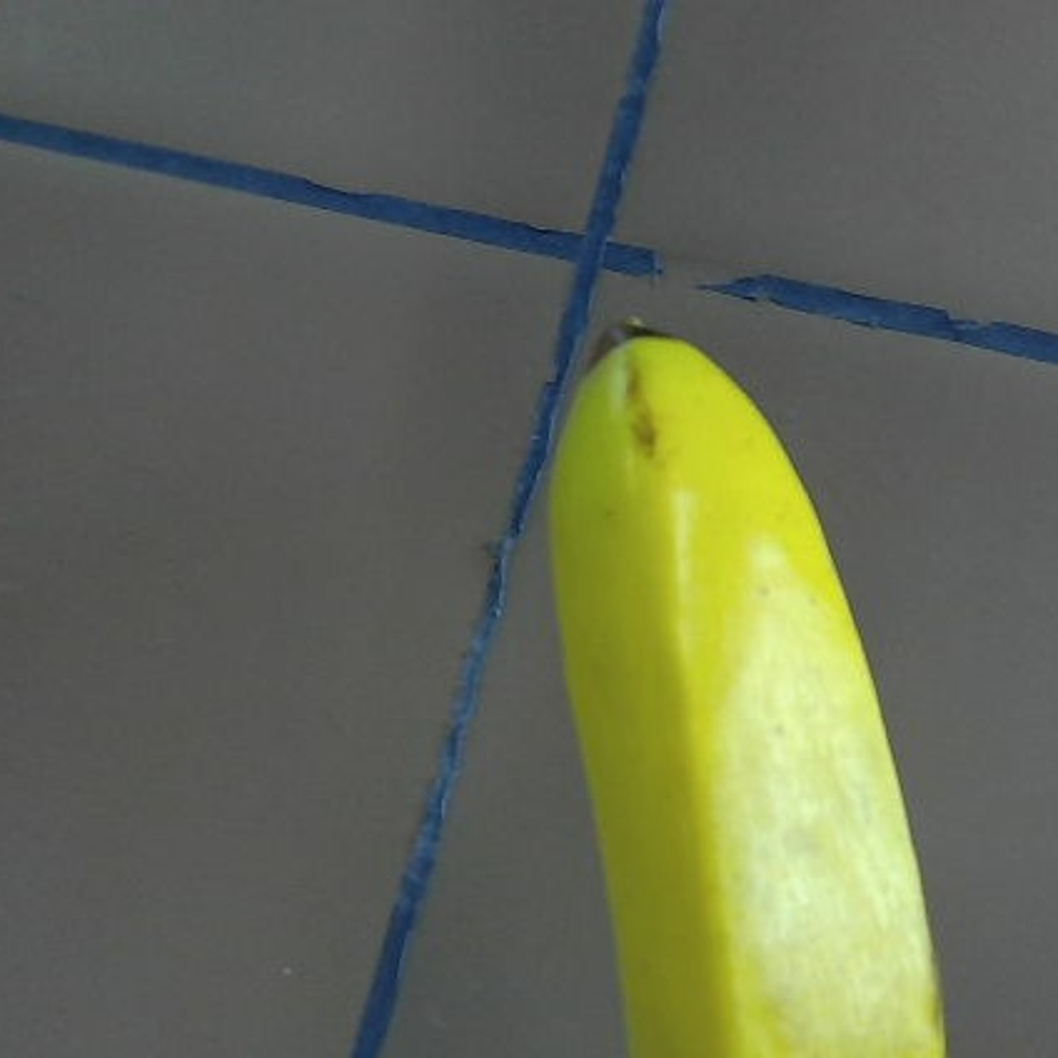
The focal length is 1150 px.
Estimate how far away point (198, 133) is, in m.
0.430
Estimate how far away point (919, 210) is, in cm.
38.8
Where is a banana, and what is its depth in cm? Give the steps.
Pixel: (762, 872)
Endpoints: (592, 792), (887, 744)
Size in the image = √((887 − 592)² + (792 − 744)²) = 299 px
True size ≈ 3.5 cm
Distance = focal length × true size / size in the image = 1150 × 3.5 / 299 = 13.5 cm
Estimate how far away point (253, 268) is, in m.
0.421
